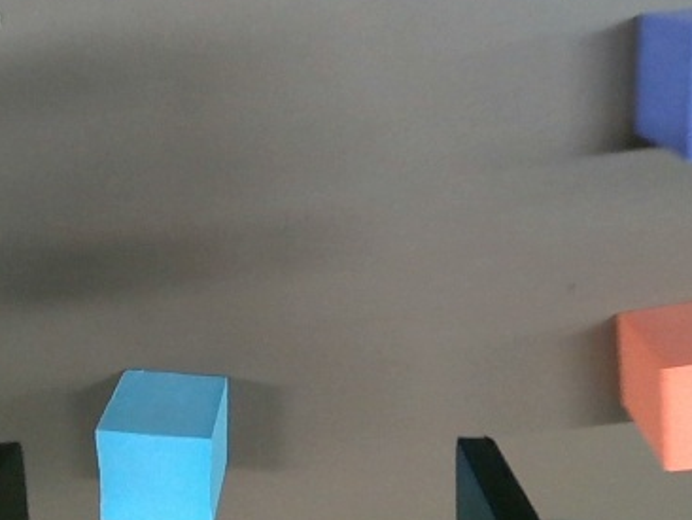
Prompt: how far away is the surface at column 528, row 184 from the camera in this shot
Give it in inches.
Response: 15.6 inches.

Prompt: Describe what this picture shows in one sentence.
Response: A light blue block, a darker blue block and an orange block sit on a plain grey-brown surface, with dark gripper fingers poking in at the bottom edge.

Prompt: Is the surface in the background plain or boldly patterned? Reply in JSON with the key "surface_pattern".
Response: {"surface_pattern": "plain"}

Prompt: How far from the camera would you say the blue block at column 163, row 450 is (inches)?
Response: 14.8 inches.

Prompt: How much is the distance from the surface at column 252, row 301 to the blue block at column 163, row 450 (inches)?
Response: 3.7 inches.

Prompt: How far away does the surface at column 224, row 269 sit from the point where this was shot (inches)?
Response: 16.3 inches.

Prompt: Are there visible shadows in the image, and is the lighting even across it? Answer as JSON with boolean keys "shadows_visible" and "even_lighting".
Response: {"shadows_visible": true, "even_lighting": false}

